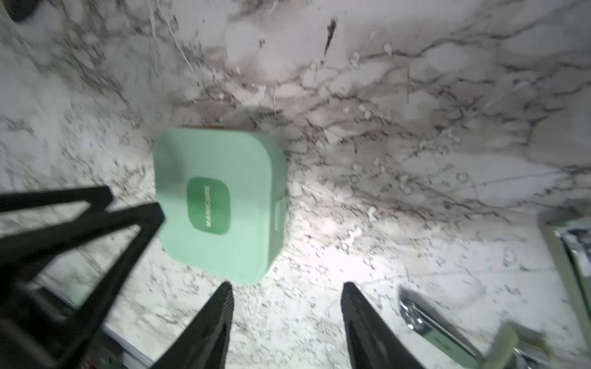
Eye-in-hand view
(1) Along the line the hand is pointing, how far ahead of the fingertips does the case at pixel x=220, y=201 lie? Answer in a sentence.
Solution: The case at pixel x=220, y=201 lies ahead of the gripper tips, along the gripper axis, by 59 mm.
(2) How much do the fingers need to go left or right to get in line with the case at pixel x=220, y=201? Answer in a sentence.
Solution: Seen from the wrist camera, the case at pixel x=220, y=201 is offset from the fingertips by 48 mm to the left.
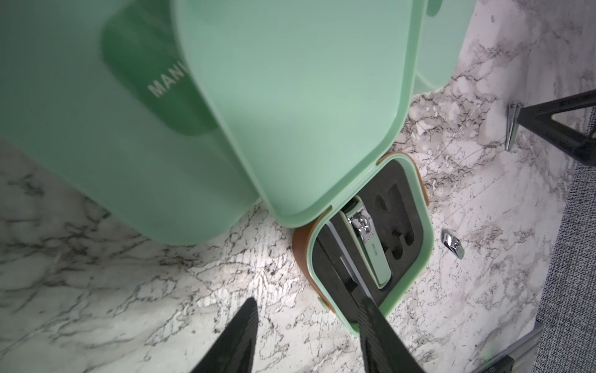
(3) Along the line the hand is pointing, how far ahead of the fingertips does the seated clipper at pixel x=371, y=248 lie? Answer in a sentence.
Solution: The seated clipper at pixel x=371, y=248 lies ahead of the gripper tips, along the gripper axis, by 53 mm.
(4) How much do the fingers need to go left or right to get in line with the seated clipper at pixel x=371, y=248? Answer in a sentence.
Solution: Seen from the wrist camera, the seated clipper at pixel x=371, y=248 is offset from the fingertips by 49 mm to the right.
